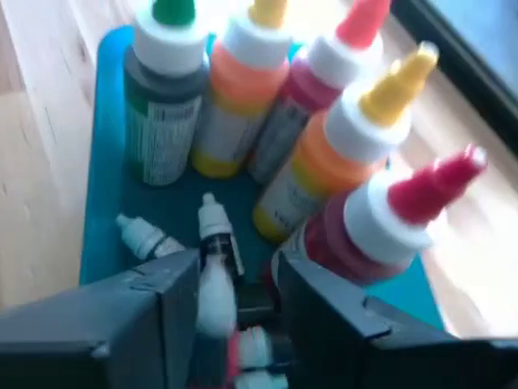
- planar TCP move to the white cap at column 389, row 239: Right: 45 millimetres, then up: 6 millimetres.
